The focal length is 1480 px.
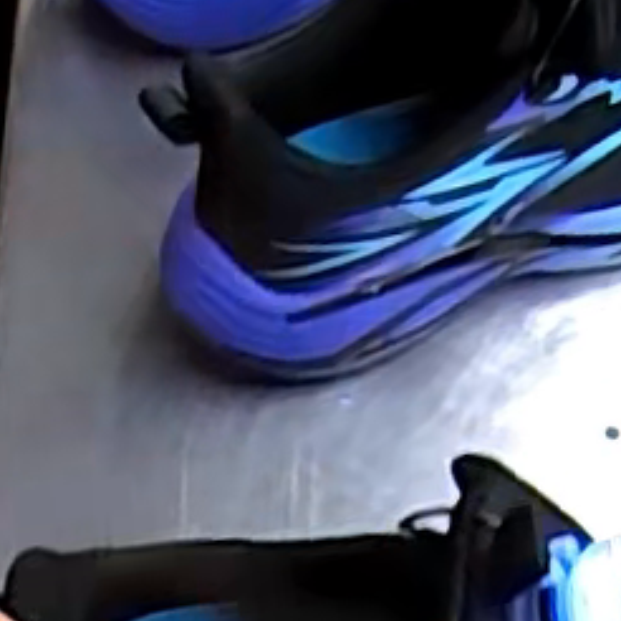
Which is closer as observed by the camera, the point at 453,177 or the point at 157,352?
the point at 453,177

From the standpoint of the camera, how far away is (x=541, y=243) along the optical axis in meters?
0.446

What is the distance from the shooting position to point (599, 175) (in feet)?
1.450

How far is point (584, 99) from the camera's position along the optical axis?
1.362 ft

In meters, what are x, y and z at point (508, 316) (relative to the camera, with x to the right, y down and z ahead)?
(0.062, 0.002, 0.460)

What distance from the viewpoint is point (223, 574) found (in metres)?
0.344

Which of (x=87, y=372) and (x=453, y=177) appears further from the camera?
(x=87, y=372)

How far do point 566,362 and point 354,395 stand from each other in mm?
67

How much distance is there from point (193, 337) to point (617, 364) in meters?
0.131

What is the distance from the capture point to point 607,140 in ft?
1.428

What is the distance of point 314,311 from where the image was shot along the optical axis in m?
0.421

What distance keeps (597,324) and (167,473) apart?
0.140m

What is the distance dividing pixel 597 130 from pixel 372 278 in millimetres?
79

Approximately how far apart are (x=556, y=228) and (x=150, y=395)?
5.24 inches

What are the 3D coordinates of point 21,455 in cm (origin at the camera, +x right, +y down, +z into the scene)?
(-8.5, 4.3, 44.2)

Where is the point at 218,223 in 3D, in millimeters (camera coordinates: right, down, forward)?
(-25, -24, 402)

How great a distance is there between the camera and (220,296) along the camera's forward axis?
16.56 inches

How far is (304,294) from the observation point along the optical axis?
0.417 metres

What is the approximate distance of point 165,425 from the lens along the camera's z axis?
0.450m

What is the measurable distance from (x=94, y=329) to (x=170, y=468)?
0.051 m
